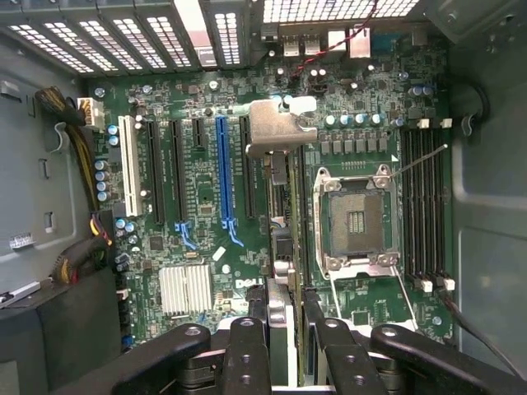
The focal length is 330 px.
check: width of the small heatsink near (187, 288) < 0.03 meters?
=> nope
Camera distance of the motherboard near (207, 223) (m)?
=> Close to 0.293 meters.
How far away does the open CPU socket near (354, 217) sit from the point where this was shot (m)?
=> Somewhere near 0.294 meters.
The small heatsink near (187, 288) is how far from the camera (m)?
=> About 0.287 meters.
